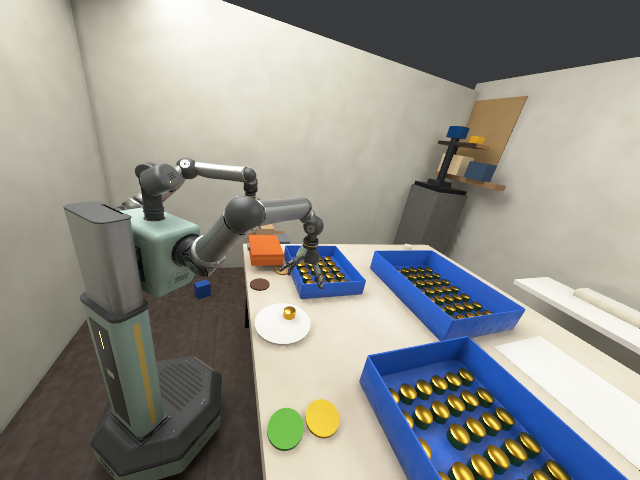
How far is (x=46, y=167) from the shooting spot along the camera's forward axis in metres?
1.42

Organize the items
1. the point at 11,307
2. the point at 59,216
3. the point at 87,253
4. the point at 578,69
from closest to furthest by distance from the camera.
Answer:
1. the point at 87,253
2. the point at 11,307
3. the point at 59,216
4. the point at 578,69

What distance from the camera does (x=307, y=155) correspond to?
8.394ft

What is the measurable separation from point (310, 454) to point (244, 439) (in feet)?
2.93

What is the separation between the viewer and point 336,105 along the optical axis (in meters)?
2.44

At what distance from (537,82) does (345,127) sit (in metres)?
1.97

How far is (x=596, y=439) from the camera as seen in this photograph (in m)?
0.84

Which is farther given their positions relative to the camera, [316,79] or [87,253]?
[316,79]

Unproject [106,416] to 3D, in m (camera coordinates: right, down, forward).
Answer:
(-0.992, 0.820, 1.082)

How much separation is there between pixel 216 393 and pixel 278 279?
0.70 meters

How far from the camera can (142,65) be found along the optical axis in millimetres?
1848

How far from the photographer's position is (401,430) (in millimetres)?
668

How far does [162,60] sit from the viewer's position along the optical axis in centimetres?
187.3

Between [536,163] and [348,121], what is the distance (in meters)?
1.97

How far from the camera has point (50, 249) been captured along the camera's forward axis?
145.7 centimetres

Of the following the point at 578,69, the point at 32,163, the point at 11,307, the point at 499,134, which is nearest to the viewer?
the point at 11,307

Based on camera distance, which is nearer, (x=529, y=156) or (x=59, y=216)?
(x=59, y=216)

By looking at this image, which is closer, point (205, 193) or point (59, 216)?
point (59, 216)

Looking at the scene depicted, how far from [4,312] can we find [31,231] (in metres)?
0.44

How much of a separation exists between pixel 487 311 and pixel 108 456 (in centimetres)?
201.8

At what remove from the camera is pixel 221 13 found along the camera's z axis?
1.87 meters

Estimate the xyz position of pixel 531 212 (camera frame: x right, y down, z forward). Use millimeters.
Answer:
(2179, -283, 2400)

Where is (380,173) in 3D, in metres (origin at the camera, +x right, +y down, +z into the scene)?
(0.765, -0.841, 2.946)
